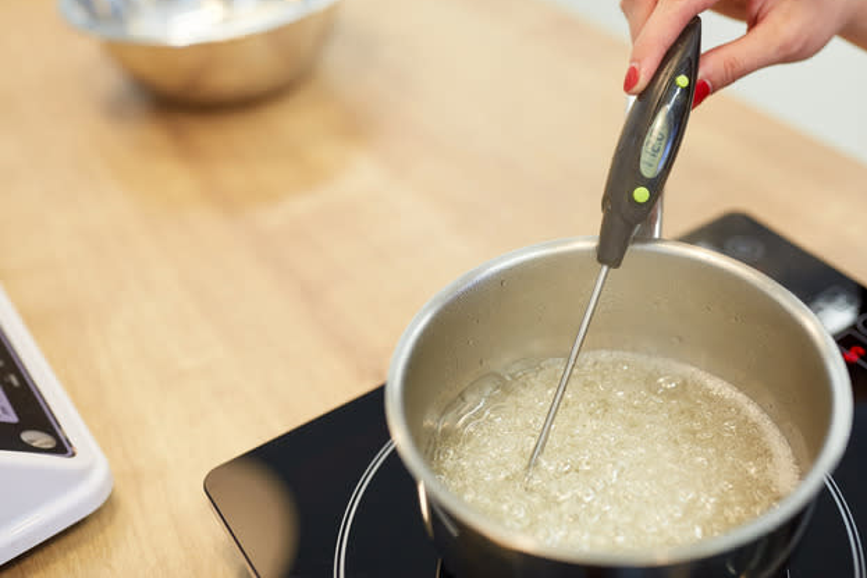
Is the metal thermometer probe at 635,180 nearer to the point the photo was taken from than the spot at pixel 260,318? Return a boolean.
true

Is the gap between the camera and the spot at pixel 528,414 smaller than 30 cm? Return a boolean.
false

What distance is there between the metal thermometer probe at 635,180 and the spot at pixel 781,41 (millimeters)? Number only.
160

